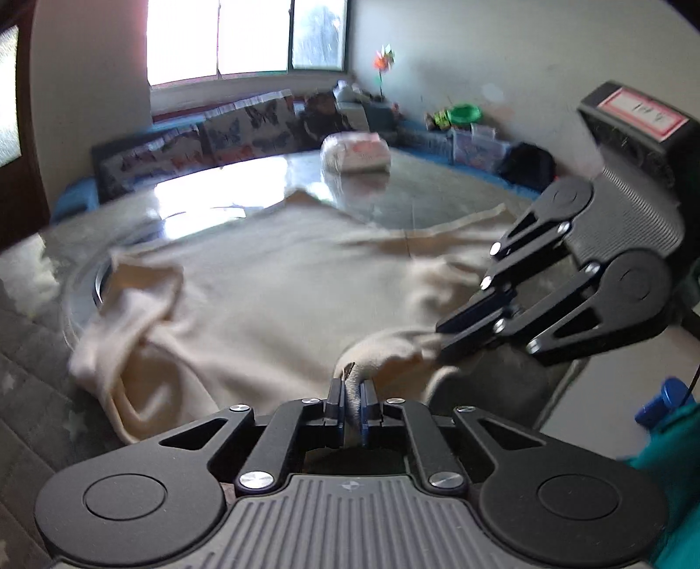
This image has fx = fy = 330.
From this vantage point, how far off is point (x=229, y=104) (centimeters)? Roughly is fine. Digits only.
196
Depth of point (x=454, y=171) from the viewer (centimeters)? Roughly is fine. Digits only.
68
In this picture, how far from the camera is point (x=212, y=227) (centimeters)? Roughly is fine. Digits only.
38
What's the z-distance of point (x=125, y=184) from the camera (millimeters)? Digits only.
1304
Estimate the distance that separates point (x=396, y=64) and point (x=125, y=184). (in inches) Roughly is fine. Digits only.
95
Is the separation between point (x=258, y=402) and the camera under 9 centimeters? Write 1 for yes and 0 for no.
0
